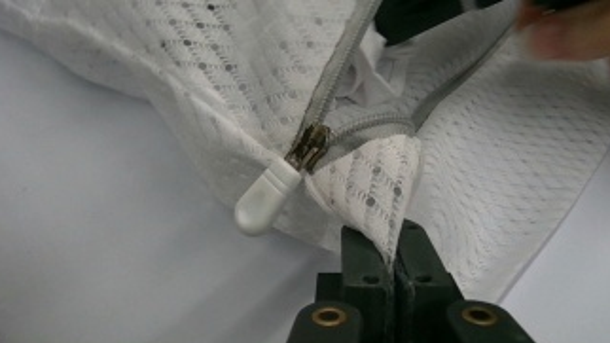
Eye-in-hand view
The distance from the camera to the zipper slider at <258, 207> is 0.099 m.
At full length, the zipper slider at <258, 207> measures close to 0.032 m.
